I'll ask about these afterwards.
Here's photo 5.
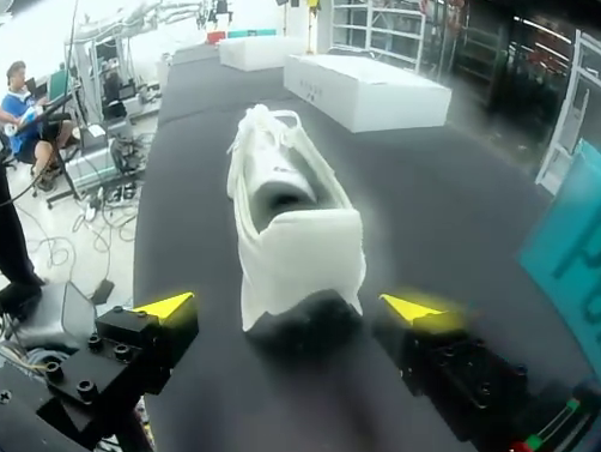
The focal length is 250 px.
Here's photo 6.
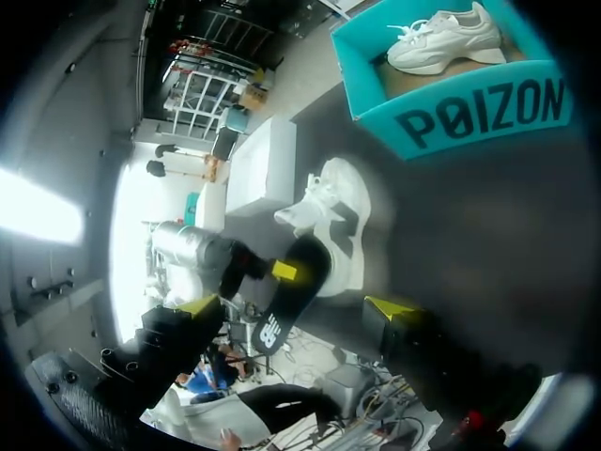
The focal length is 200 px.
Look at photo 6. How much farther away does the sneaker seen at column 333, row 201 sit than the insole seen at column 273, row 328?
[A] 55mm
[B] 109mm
A
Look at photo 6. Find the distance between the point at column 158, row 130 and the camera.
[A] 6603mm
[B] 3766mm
B
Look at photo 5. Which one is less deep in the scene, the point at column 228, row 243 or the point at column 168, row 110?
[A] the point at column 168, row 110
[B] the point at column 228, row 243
B
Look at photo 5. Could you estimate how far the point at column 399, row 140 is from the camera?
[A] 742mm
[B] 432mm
B
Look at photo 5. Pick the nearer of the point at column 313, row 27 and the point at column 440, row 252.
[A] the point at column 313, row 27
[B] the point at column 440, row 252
B
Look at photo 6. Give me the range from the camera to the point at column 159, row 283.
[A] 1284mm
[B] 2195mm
A
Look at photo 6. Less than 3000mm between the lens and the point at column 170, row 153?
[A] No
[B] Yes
A
